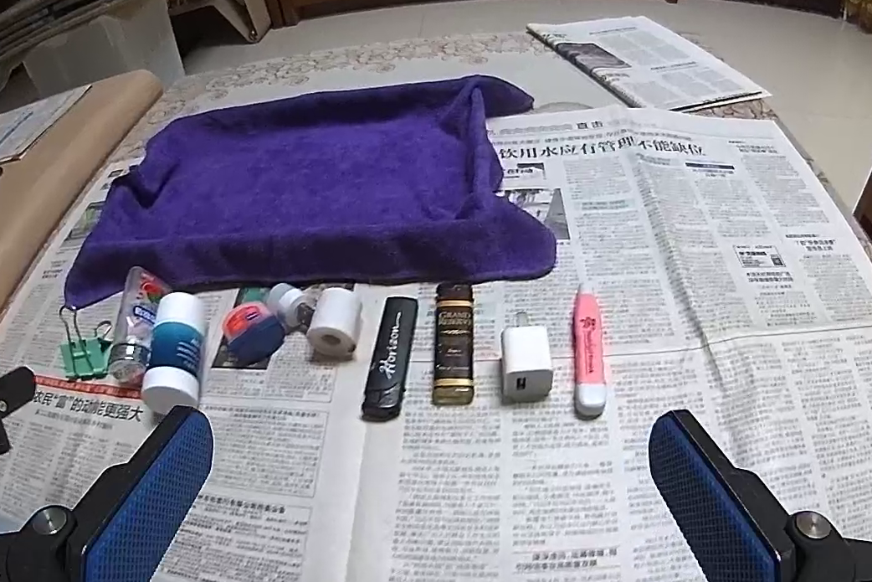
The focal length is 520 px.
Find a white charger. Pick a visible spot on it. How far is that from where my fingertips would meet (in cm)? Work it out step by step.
Where the fingertips would meet: pixel (435, 407), depth ≈ 12.9 cm
White charger: pixel (525, 376), depth ≈ 25.7 cm
Forward = object depth − fingertip depth = 25.7 − 12.9 = 12.8 cm
Right of the fingertips ≈ 4.7 cm
Down from the fingertips ≈ 2.1 cm
Straight-line distance = √(forward² + right² + down²) = √(12.8² + 4.7² + 2.1²) = 13.8 cm
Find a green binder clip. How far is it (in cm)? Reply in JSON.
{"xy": [85, 353], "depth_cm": 30.5}
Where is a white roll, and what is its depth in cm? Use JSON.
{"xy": [332, 333], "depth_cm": 28.9}
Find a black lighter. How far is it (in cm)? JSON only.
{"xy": [391, 357], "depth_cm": 28.5}
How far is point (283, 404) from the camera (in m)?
0.282
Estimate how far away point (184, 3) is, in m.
1.907
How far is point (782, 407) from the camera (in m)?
0.232
